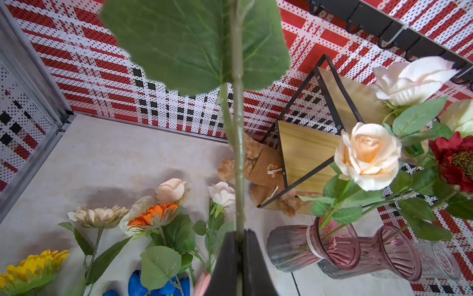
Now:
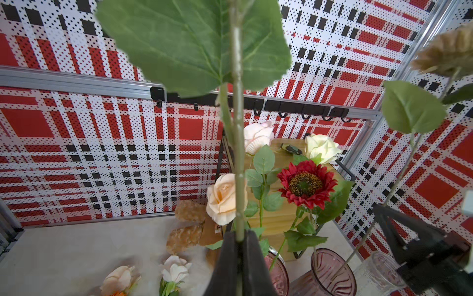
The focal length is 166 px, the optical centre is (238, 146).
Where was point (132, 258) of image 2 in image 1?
[181, 172]
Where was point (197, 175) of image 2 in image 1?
[254, 107]
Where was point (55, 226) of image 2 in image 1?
[103, 119]
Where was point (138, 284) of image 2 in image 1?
[187, 196]
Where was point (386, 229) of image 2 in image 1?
out of view
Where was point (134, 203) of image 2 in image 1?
[181, 118]
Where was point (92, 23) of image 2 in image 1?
out of view
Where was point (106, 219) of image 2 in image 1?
[152, 127]
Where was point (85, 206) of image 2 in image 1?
[133, 107]
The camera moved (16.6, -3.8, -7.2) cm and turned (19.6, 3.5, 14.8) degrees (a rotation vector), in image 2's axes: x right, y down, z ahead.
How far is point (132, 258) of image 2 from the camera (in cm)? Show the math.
In image 1: (181, 172)
Lens distortion: small, but non-square pixels can throw off triangulation
Estimated depth ~ 50.3 cm
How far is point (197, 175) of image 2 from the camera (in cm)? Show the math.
In image 1: (254, 107)
Lens distortion: small
Without the rotation = (254, 107) rotated by (-19.6, -3.5, -14.8) degrees = (241, 163)
Shift in x = 241 - 197 = 44 px
Pixels from centre = 241 - 238 = 3 px
Depth = (focal length * move right - pixels from centre * move ahead) / shift = (166 * 16.6 - 3 * (-7.2)) / 44 = (2755.6 - (-21.6)) / 44 = 2777.2 / 44 = 63.1 cm
